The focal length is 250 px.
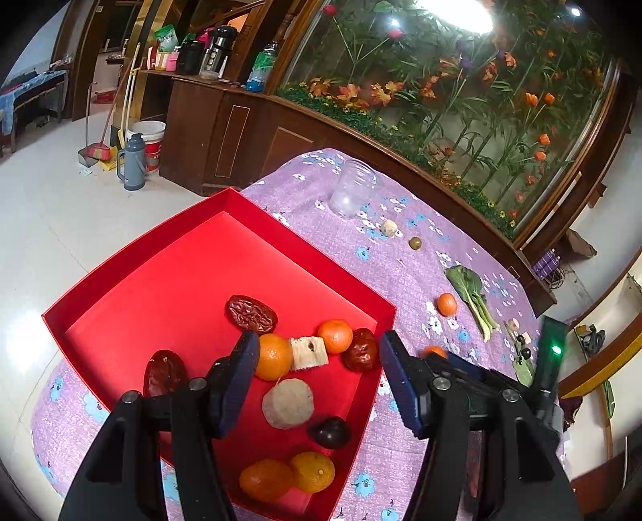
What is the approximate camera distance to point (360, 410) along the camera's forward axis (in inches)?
6.90

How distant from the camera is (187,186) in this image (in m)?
1.364

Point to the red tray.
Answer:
[133,257]

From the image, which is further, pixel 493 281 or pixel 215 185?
pixel 215 185

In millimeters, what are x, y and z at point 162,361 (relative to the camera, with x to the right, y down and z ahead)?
(-100, 58, 126)

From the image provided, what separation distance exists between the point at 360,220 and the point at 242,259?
9.92 inches

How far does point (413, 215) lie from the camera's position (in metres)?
0.559

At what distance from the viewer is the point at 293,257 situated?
0.268m

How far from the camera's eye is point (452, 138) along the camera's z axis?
1072 mm

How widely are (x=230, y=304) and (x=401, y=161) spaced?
1242 mm

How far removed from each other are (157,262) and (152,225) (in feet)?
3.933

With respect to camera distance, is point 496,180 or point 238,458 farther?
point 496,180

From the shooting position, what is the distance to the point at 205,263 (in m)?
0.215

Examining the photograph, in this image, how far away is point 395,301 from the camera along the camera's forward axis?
1.038 ft

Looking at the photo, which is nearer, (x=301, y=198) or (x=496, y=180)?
(x=301, y=198)

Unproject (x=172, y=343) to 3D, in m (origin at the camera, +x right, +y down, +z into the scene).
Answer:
(-0.111, 0.056, 0.156)

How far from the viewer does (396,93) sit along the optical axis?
3.249ft

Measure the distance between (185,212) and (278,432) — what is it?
0.203m
